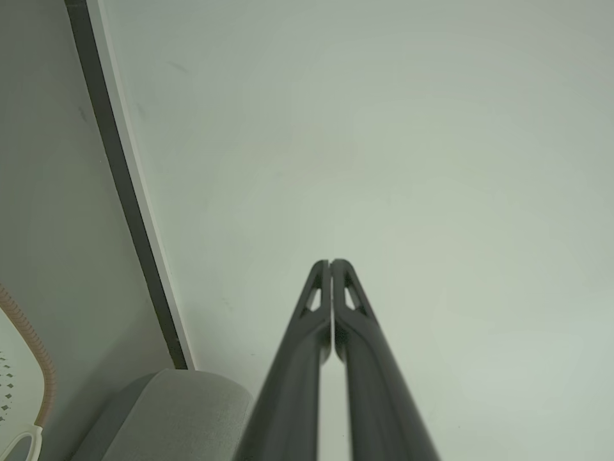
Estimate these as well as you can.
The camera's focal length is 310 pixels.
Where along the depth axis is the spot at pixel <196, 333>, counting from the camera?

0.930 m

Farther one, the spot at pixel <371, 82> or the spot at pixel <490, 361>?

The spot at pixel <490, 361>

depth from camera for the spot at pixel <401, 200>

0.686 m

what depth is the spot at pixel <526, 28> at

0.523 m

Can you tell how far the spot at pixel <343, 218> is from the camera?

0.720 m

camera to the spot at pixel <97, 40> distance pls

0.594 m

